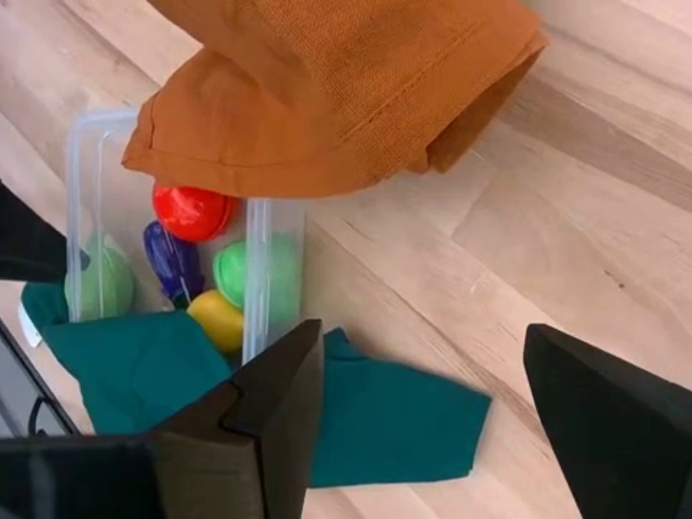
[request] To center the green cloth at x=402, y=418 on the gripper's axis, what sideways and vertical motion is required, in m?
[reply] 0.003 m to the right, 0.130 m down.
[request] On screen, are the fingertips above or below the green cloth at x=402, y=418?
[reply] Above.
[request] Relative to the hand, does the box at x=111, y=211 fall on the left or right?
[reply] Left.
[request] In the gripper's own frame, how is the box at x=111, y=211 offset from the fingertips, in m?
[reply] 0.209 m to the left, 0.027 m down, 0.239 m forward.
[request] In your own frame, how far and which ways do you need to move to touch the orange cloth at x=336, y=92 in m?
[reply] 0.020 m to the left, 0.055 m up, 0.013 m forward.
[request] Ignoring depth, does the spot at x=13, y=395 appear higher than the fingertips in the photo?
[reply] No.
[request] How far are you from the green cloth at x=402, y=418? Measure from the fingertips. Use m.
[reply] ~0.188 m.
